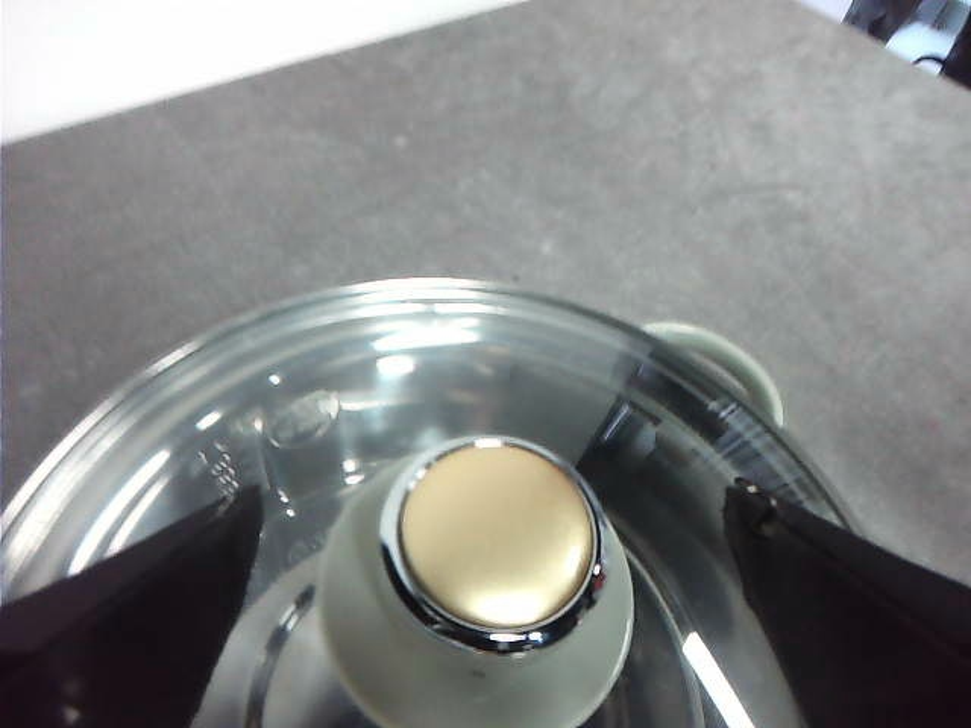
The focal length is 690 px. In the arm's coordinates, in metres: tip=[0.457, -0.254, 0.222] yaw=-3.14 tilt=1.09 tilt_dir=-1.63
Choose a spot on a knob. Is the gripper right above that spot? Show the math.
Knob: pixel (493, 554)
Where the gripper would land: (488, 538)
Offset right in the picture ≈ 0.001 m
Offset up in the picture ≈ -0.003 m
Picture right, in the arm's axes = (cos(yaw), sin(yaw)) = (cos(-3.14), sin(-3.14)) = (-1.000, -0.002)
Picture up, in the arm's axes = (-sin(yaw), cos(yaw)) = (0.002, -1.000)
Move = offset right × picture right + offset up × picture up = 0.001 × (-1.000, -0.002) + (-0.003) × (0.002, -1.000) = (-0.001, 0.003) m
New position = tip + move = (0.457, -0.254) + (-0.001, 0.003) = (0.456, -0.251) m
Distance to move = √((-0.001)² + 0.003²) = 0.003 m
Lined up (within 0.02 m)? 0.003 < 0.02, so yes
